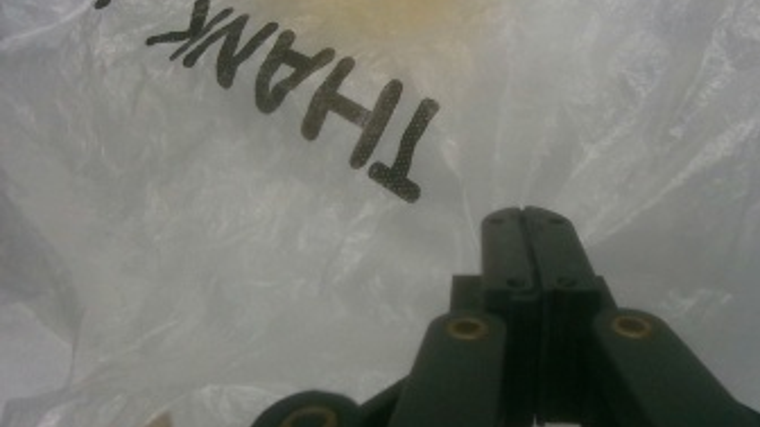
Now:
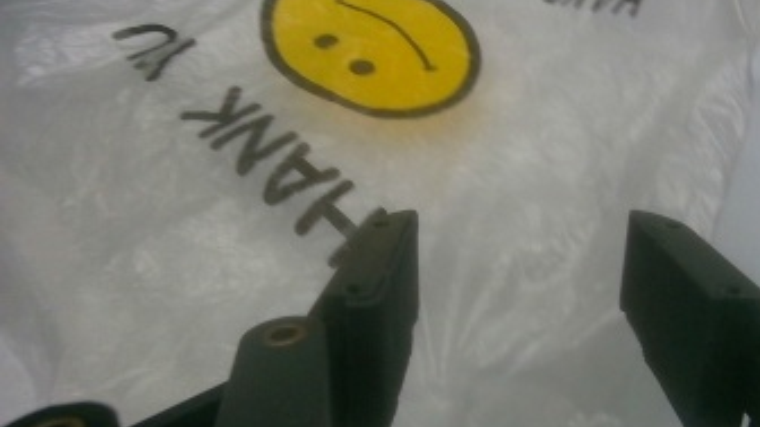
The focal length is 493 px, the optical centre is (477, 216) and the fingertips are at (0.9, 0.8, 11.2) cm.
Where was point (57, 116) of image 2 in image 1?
[27, 76]
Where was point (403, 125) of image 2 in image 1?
out of view
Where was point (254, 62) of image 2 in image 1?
out of view
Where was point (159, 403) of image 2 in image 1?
[186, 355]
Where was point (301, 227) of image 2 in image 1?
[310, 129]
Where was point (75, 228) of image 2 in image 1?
[92, 191]
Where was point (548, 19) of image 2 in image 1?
out of view
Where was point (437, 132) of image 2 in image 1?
out of view
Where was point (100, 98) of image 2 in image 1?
[60, 40]
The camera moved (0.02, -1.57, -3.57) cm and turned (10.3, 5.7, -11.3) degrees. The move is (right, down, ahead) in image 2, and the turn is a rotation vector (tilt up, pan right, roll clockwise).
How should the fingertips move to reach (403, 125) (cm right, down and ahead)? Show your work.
Same point in image 1: out of view, so can't triangulate
Estimated depth ≈ 23.7 cm
Right of the camera = (x - centre x) × depth / focal length = (403 - 477) × 23.7 / 493 = -3.6 cm
Down from the camera = (y - centre y) × depth / focal length = (125 - 216) × 23.7 / 493 = -4.4 cm
From the fingertips = (right, down, depth) - fingertips = (-3.6, -4.4, 23.7) - (0.9, 0.8, 11.2) = (-4.5, -5.2, 12.5) cm
Between the fingers? no
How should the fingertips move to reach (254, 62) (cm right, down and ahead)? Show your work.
Same point in image 1: out of view, so can't triangulate
Estimated depth ≈ 26.1 cm
Right of the camera ≈ -11.9 cm
Down from the camera ≈ -8.3 cm
From the fingertips = (right, down, depth) - fingertips = (-11.9, -8.3, 26.1) - (0.9, 0.8, 11.2) = (-12.8, -9.1, 14.9) cm
Between the fingers? no
